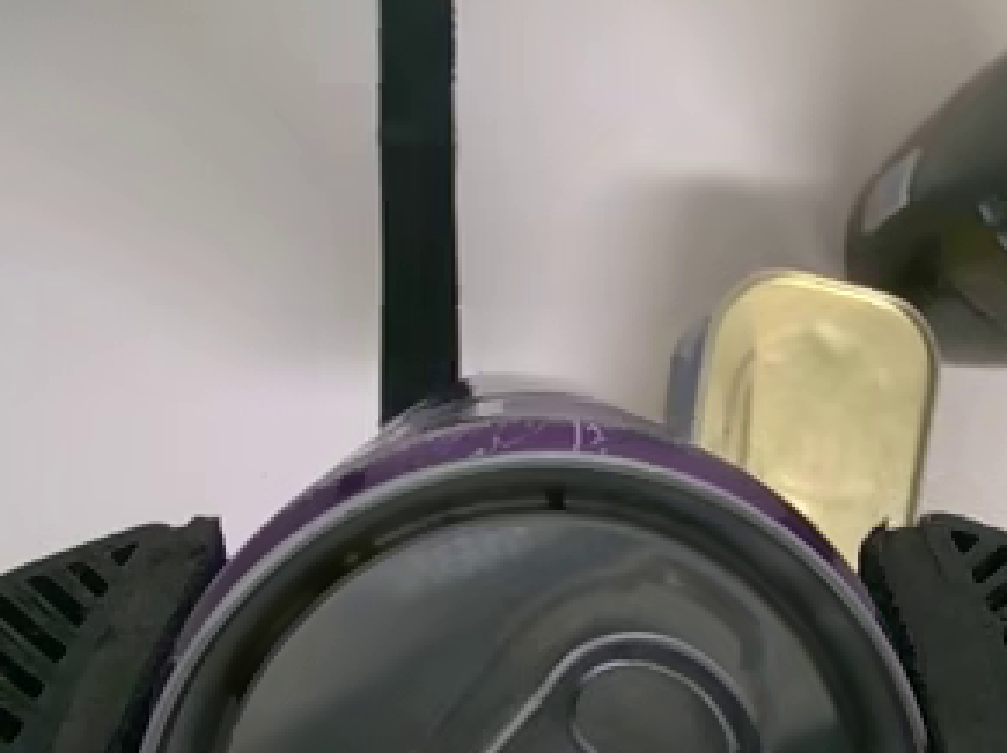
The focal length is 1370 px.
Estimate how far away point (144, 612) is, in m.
0.10
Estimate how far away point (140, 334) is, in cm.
32.6
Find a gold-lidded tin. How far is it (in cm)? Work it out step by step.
Pixel: (807, 376)
Edges: (717, 309), (922, 464)
Apparent size = √((922 − 717)² + (464 − 309)²) = 257 px
Physical size ≈ 6.0 cm
Depth = focal length × physical size ÷ apparent size = 1370 × 6.0 ÷ 257 = 32.0 cm
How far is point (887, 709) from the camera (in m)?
0.10
